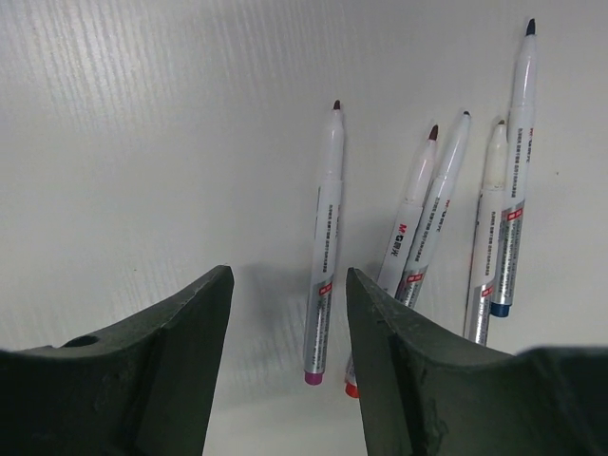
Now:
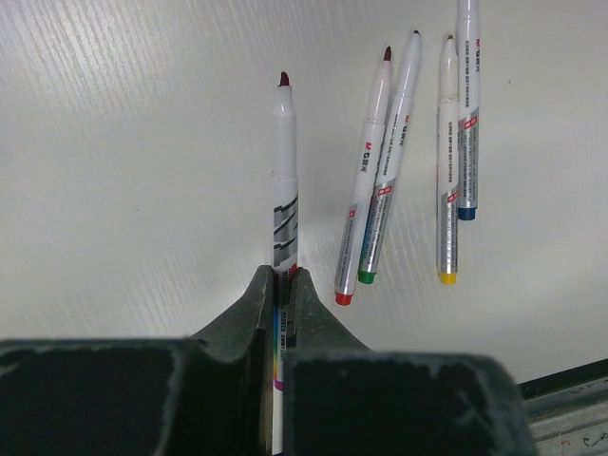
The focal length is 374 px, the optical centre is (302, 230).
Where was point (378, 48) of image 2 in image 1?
[424, 126]
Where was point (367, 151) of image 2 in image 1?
[400, 234]
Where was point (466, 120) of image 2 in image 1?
[511, 211]
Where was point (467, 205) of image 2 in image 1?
[502, 301]
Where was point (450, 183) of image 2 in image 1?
[486, 277]
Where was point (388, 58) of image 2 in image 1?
[433, 137]
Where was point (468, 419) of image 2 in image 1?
on the gripper
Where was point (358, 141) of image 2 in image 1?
[392, 222]
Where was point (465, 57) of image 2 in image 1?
[516, 145]
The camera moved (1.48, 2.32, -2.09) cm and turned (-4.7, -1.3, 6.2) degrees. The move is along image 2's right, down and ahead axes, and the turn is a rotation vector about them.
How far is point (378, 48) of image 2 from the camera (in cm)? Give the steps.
Same point in image 1: (424, 126)
Lens distortion: small
Corrected for the turn = (424, 126) rotated by (4.7, 1.3, -6.2) degrees = (423, 78)
Shift in x = 423 - 378 = 45 px
Pixels from centre = 423 - 302 = 121 px
Depth = (focal length · move right - pixels from centre · move ahead) / shift = (374 · 1.48 - 121 · (-2.09)) / 45 = (553.52 - (-252.89)) / 45 = 806.41 / 45 = 17.9 cm
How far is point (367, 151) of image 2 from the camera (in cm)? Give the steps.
Same point in image 1: (400, 234)
Lens distortion: small
Corrected for the turn = (400, 234) rotated by (4.7, 1.3, -6.2) degrees = (408, 192)
Shift in x = 408 - 367 = 41 px
Pixels from centre = 408 - 302 = 106 px
Depth = (focal length · move right - pixels from centre · move ahead) / shift = (374 · 1.48 - 106 · (-2.09)) / 41 = (553.52 - (-221.54)) / 41 = 775.06 / 41 = 18.9 cm
